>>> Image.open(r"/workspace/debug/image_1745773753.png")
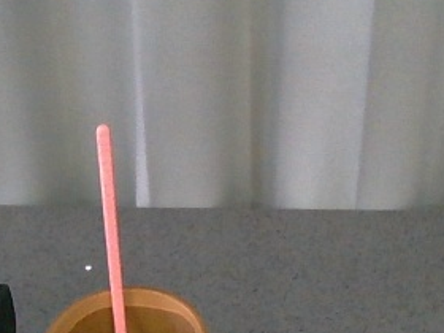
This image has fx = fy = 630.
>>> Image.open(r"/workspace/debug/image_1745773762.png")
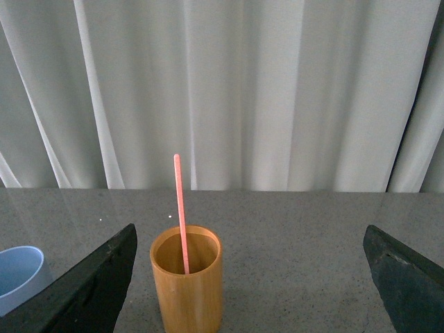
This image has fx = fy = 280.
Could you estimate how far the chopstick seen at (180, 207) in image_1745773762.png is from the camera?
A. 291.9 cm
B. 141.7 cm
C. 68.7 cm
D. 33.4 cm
D. 33.4 cm
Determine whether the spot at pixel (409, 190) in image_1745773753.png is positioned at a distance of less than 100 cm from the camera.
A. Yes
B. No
A. Yes
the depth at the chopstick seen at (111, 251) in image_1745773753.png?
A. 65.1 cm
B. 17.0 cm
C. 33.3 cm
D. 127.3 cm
C. 33.3 cm
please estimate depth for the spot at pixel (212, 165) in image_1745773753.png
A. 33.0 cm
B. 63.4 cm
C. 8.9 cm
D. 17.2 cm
B. 63.4 cm
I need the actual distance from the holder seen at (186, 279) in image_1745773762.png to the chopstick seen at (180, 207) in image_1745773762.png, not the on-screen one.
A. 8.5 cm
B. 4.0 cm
A. 8.5 cm
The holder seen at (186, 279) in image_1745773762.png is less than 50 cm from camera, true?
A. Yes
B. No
A. Yes
